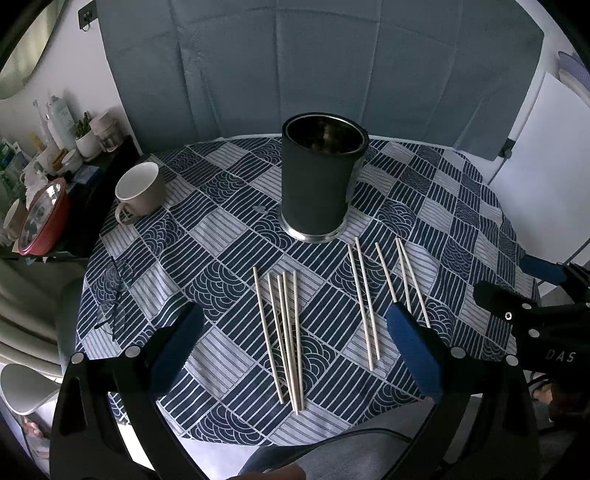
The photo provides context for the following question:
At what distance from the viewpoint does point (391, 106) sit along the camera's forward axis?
45.2 centimetres

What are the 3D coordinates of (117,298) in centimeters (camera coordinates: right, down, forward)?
(-29.3, 9.6, 28.3)

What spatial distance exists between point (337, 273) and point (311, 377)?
6.07 inches

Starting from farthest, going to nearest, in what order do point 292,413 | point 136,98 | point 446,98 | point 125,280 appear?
point 446,98, point 136,98, point 125,280, point 292,413

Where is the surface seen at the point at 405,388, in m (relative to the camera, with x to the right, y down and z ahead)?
(0.153, 0.203, 0.234)

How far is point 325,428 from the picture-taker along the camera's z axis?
20.9 centimetres

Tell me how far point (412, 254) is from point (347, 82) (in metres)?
0.384

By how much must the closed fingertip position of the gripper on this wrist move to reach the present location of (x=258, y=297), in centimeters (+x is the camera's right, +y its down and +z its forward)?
(-4.9, 4.3, 17.3)

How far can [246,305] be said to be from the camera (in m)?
0.299

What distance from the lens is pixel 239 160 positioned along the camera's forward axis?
46.5 cm

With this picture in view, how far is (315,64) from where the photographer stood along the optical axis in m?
0.364

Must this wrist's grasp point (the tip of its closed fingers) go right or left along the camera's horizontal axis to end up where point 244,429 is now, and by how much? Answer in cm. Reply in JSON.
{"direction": "left", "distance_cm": 6.2}

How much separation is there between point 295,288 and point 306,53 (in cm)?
44.6

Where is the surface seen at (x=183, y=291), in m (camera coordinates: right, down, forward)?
(-0.165, 0.076, 0.303)

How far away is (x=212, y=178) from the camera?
432mm

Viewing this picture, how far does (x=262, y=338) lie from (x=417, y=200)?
39.8cm

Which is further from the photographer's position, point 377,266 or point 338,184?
point 377,266

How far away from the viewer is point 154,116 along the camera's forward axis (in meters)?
0.415

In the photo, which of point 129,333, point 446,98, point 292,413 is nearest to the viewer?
point 292,413

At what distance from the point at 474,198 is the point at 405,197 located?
24.5 cm

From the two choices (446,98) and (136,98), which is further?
(446,98)

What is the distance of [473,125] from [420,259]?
0.525m

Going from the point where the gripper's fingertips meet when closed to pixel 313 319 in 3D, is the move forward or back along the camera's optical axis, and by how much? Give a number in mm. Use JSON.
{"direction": "forward", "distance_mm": 161}

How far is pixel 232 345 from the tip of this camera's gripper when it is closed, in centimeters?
18.9

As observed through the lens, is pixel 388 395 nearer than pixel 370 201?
Yes

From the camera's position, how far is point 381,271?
333 millimetres

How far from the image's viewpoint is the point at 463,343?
0.262 m
